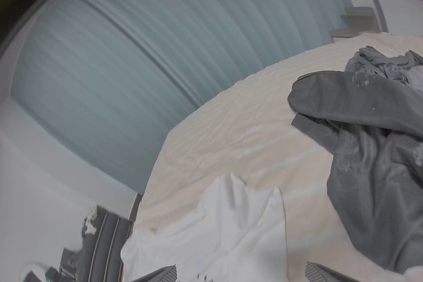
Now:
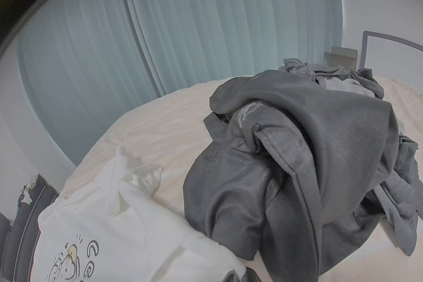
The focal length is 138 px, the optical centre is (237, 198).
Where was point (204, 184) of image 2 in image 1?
[360, 206]
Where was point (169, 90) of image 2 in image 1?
[203, 97]
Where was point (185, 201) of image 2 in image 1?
[344, 224]
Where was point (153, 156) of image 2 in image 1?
[258, 174]
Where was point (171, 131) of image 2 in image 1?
[258, 141]
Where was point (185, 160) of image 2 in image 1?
[307, 176]
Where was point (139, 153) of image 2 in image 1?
[235, 172]
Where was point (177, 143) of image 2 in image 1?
[280, 155]
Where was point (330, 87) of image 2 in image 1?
[416, 83]
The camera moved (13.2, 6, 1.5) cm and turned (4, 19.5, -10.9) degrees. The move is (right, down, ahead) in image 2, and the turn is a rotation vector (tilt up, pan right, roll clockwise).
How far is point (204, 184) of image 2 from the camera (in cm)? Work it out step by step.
Match in image 1: (360, 206)
Lens distortion: too large to triangulate
Depth ~ 16.1 cm
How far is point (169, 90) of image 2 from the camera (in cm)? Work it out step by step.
Match in image 1: (203, 97)
Lens distortion: too large to triangulate
Depth ~ 92.0 cm
